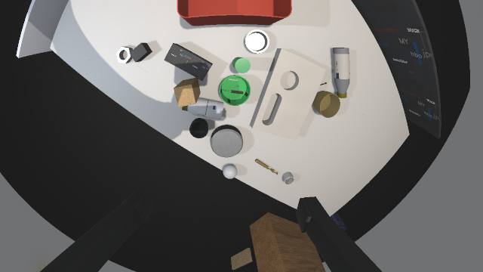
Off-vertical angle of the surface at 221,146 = 90°
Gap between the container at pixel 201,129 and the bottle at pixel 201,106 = 1.3cm
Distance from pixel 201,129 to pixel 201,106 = 8.6cm
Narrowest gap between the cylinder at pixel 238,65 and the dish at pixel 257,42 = 2.4cm
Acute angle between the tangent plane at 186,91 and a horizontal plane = 0°
